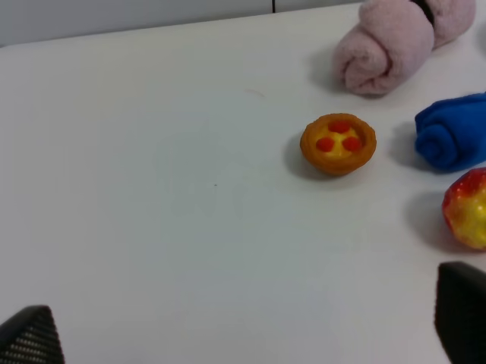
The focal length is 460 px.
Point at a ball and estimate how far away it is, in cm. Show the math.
Position in the image: (467, 208)
Edge pixels: (463, 175), (463, 244)
Span in pixels = 244 − 175 = 69 px
True span ≈ 5.8 cm
Distance = focal length × true span / span in pixels = 460 × 5.8 / 69 = 38.7 cm
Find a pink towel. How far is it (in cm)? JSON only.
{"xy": [396, 41], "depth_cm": 47.6}
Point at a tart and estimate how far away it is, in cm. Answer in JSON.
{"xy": [339, 142], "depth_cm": 45.8}
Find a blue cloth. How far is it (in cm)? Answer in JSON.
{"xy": [452, 132], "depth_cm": 42.4}
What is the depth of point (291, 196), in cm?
46.1
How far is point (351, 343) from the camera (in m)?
0.366
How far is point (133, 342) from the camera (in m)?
0.379
